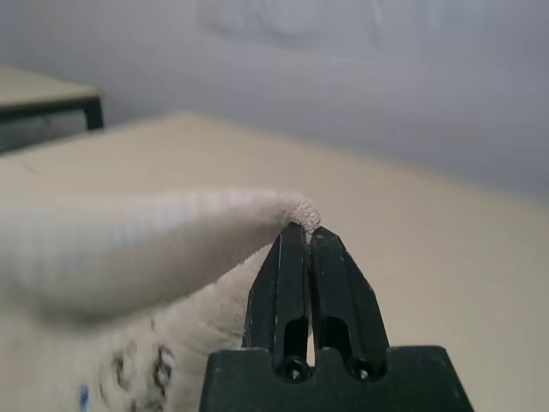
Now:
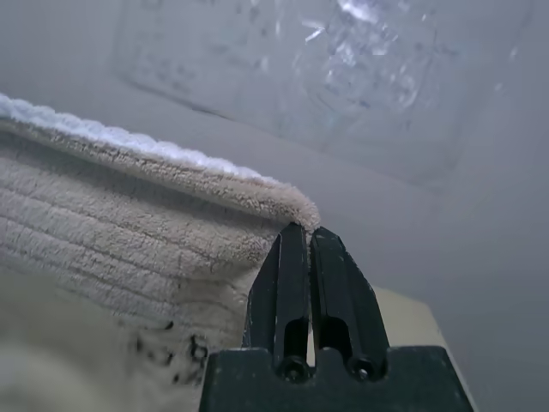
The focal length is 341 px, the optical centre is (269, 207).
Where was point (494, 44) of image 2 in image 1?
out of view
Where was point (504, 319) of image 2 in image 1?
out of view
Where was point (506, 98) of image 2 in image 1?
out of view
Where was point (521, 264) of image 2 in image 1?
out of view
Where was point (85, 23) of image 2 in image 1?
out of view
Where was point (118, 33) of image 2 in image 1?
out of view
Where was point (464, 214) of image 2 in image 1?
out of view
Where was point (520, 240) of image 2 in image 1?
out of view
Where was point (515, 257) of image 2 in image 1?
out of view
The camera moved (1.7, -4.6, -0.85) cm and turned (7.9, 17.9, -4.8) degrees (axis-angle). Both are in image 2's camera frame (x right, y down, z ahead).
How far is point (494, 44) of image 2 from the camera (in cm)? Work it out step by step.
Match in image 1: out of view, so can't triangulate
Depth by eye: about 118.5 cm
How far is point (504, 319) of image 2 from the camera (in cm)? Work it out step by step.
Match in image 1: out of view, so can't triangulate
Depth by eye: about 136.1 cm
